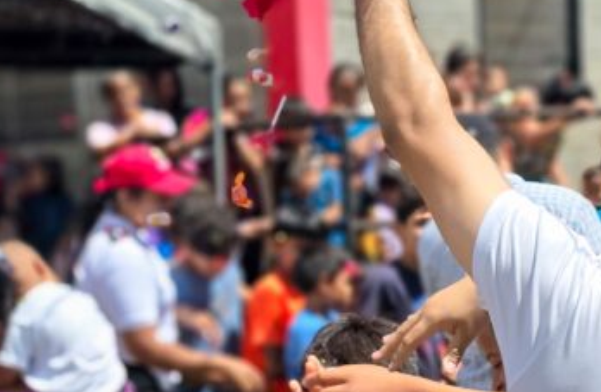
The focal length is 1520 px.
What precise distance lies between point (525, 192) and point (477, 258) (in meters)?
0.65

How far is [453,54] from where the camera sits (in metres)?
9.03

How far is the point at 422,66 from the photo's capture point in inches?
68.5

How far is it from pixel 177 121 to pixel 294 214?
184 centimetres

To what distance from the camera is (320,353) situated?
7.87 feet

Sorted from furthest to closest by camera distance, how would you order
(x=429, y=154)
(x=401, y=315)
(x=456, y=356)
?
(x=401, y=315), (x=456, y=356), (x=429, y=154)

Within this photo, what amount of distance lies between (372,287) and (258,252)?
7.43ft

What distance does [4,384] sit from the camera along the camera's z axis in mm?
4077

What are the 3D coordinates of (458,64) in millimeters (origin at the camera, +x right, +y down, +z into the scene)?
(920, -764, 8810)

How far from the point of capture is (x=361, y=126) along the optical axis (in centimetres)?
743

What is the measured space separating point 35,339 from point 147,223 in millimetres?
1321

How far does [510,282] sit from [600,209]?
45.9 inches

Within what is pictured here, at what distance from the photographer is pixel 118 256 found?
516 centimetres

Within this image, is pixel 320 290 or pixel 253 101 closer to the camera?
pixel 320 290

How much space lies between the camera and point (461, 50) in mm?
9113

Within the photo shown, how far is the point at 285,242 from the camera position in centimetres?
643

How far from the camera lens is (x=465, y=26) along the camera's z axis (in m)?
10.5

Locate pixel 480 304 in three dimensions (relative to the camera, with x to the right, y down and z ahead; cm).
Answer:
(24, 15, 203)

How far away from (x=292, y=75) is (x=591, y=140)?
2.73 meters

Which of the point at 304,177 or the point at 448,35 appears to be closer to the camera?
the point at 304,177

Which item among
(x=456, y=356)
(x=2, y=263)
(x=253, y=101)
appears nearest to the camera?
(x=456, y=356)

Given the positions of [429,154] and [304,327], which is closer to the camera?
[429,154]

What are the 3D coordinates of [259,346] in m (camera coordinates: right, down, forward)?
(-0.15, 0.56, 5.70)
